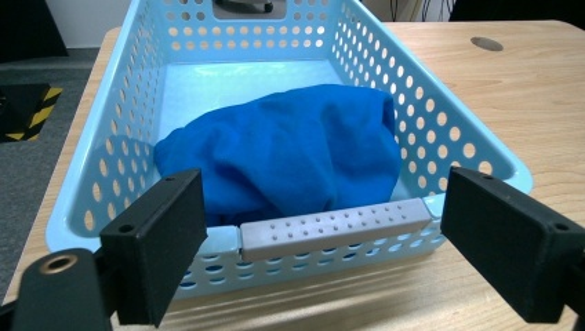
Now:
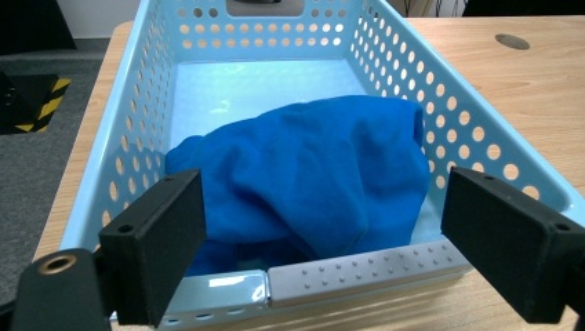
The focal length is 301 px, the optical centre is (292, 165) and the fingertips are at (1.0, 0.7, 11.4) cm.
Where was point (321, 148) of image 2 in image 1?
[294, 130]
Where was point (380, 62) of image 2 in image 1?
[358, 60]
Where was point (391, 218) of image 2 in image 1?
[361, 195]
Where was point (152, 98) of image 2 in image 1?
[141, 92]
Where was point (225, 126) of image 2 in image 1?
[207, 113]
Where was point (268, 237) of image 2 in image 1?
[246, 209]
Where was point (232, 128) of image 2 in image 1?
[214, 115]
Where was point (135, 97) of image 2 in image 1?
[124, 88]
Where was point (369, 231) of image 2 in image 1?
[338, 201]
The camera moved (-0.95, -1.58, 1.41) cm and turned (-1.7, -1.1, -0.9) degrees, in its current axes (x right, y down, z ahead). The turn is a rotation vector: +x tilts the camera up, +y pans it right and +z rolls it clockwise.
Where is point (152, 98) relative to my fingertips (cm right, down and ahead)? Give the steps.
Match in image 1: (141, 92)
Lens distortion: small
With the camera's turn undone = (141, 92) rotated by (1.7, 1.1, 0.9) degrees = (148, 81)
Parallax in y = 81 - 98 = -17 px
Pixels from centre = 81 - 165 = -84 px
Depth = (focal length * move down - pixels from centre * move ahead) / parallax = (301 * (-1.58) - (-84) * 1.41) / (-17) = (-475.58 - (-118.44)) / (-17) = -357.14 / (-17) = 21.0 cm
Right of the camera = (x - centre x) * depth / focal length = (152 - 292) * 21.0 / 301 = -9.8 cm
Down from the camera = (y - centre y) * depth / focal length = (98 - 165) * 21.0 / 301 = -4.7 cm
From the fingertips = (right, down, depth) - fingertips = (-9.8, -4.7, 21.0) - (1.0, 0.7, 11.4) = (-10.8, -5.4, 9.6) cm
Between the fingers? no
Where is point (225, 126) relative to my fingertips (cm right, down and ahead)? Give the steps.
Match in image 1: (207, 113)
Lens distortion: small
With the camera's turn undone = (207, 113) rotated by (1.7, 1.1, 0.9) degrees = (214, 103)
Parallax in y = 103 - 126 = -23 px
Pixels from centre = 103 - 165 = -62 px
Depth = (focal length * move down - pixels from centre * move ahead) / parallax = (301 * (-1.58) - (-62) * 1.41) / (-23) = (-475.58 - (-87.42)) / (-23) = -388.16 / (-23) = 16.9 cm
Right of the camera = (x - centre x) * depth / focal length = (225 - 292) * 16.9 / 301 = -3.8 cm
Down from the camera = (y - centre y) * depth / focal length = (126 - 165) * 16.9 / 301 = -2.2 cm
From the fingertips = (right, down, depth) - fingertips = (-3.8, -2.2, 16.9) - (1.0, 0.7, 11.4) = (-4.8, -2.9, 5.5) cm
Between the fingers? no
